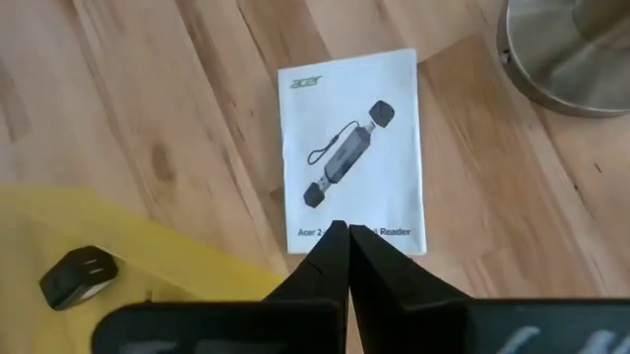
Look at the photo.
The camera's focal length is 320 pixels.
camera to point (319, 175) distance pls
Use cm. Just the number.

19.9

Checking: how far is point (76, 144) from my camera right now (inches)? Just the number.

10.8

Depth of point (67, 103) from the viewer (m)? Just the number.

0.277

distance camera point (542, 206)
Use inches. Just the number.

6.9

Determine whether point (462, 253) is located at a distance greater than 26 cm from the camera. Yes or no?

no

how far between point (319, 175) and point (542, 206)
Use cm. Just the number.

12.7

